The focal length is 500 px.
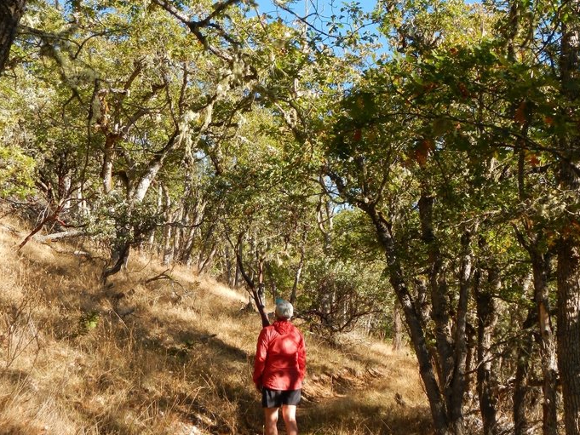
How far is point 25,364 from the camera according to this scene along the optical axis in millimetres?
5417

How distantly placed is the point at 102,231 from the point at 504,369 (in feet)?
38.6

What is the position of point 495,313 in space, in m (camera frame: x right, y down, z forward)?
(3.90, 1.83, 9.45)

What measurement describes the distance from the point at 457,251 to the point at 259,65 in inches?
154

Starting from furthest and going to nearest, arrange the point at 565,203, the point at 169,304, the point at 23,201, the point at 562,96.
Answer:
1. the point at 23,201
2. the point at 169,304
3. the point at 565,203
4. the point at 562,96

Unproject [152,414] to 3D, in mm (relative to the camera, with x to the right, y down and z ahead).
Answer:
(-1571, 2253, 5608)

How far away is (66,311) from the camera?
7.68m

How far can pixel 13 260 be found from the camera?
9426 millimetres

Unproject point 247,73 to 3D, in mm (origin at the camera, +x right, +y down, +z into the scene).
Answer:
(-418, -1408, 4881)

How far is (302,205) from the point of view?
8.69m

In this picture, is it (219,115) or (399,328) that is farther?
(399,328)

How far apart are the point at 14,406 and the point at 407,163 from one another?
5052mm

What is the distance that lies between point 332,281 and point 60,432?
15054 mm

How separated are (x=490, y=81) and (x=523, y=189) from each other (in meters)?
1.57

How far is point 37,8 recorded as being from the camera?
17.7 feet

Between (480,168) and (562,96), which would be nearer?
(562,96)

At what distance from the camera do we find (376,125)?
15.7 feet

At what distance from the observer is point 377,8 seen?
904 cm

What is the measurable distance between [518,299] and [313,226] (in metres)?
6.77

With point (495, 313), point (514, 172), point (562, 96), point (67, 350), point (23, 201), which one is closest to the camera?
point (562, 96)

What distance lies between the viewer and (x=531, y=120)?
405cm

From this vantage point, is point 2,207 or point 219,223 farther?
point 2,207

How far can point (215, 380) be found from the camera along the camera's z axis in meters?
7.81
